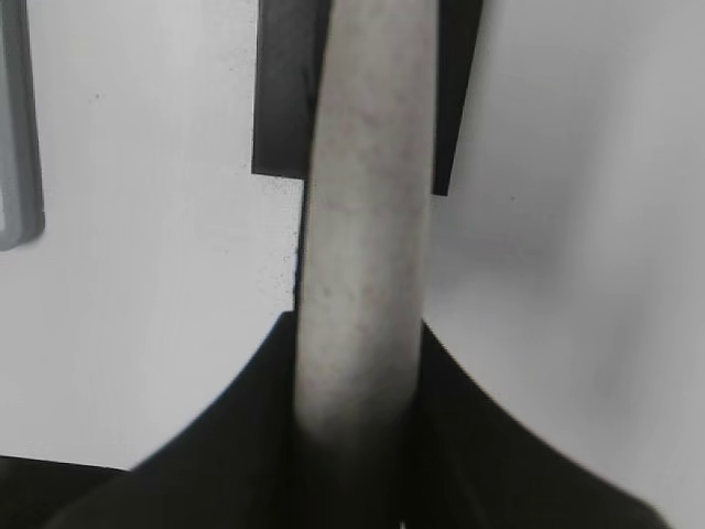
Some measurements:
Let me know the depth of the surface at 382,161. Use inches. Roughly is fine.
It's about 3 in away.

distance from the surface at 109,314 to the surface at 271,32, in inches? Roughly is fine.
That's roughly 6 in.

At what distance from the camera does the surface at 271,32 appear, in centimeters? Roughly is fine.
The camera is 19 cm from the surface at 271,32.

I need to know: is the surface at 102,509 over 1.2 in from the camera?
Yes.

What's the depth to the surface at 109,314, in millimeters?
Approximately 244 mm.

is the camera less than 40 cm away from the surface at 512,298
Yes.

